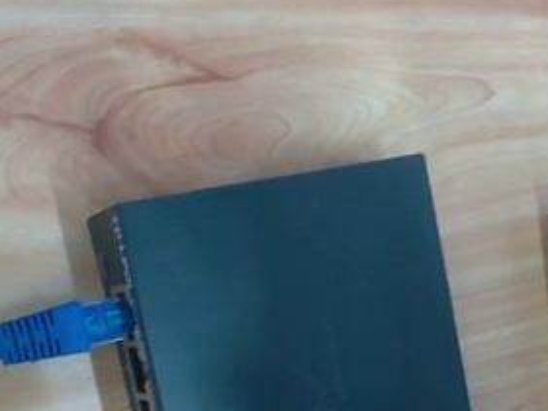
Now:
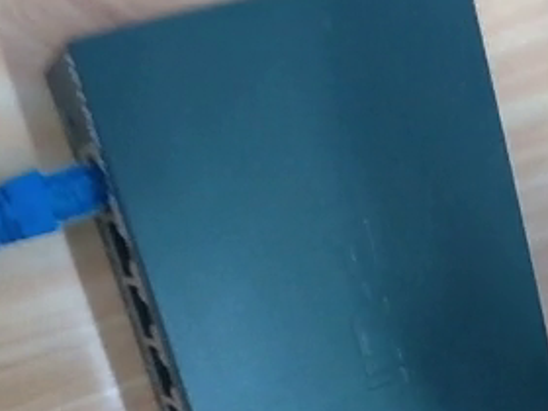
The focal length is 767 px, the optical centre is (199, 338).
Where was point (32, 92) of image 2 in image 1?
[76, 237]
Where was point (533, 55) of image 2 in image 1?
[479, 235]
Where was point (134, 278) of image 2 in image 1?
[146, 394]
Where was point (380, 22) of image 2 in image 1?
[358, 208]
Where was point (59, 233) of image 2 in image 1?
[87, 355]
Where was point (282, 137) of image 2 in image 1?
[275, 292]
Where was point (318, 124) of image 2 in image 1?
[304, 283]
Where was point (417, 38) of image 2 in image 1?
[386, 222]
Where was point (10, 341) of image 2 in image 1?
out of view
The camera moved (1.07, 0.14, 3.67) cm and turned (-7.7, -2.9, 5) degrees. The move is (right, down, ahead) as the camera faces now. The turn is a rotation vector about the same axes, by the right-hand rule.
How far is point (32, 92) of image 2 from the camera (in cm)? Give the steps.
Same point in image 1: (76, 237)
Lens distortion: small
Corrected for the turn = (76, 237) rotated by (7.7, 2.9, -5) degrees = (100, 141)
Shift in x = 100 - 32 = 68 px
Pixels from centre = 100 - 199 = -99 px
Depth = (focal length * move right - pixels from centre * move ahead) / shift = (767 * 1.07 - (-99) * 3.67) / 68 = (820.69 - (-363.33)) / 68 = 1184.02 / 68 = 17.4 cm
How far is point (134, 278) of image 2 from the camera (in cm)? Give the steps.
Same point in image 1: (146, 394)
Lens distortion: small
Corrected for the turn = (146, 394) rotated by (7.7, 2.9, -5) degrees = (186, 294)
Shift in x = 186 - 134 = 52 px
Pixels from centre = 186 - 199 = -13 px
Depth = (focal length * move right - pixels from centre * move ahead) / shift = (767 * 1.07 - (-13) * 3.67) / 52 = (820.69 - (-47.71)) / 52 = 868.4 / 52 = 16.7 cm
